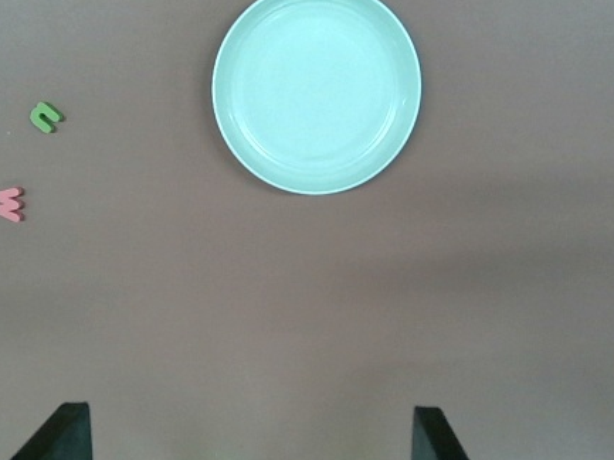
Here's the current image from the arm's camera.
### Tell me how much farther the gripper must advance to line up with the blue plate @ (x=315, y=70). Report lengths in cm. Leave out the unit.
38.9

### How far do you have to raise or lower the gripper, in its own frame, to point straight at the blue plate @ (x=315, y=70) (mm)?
161 up

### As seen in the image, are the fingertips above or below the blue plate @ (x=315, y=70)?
below

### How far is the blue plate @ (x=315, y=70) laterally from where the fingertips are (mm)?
36 right

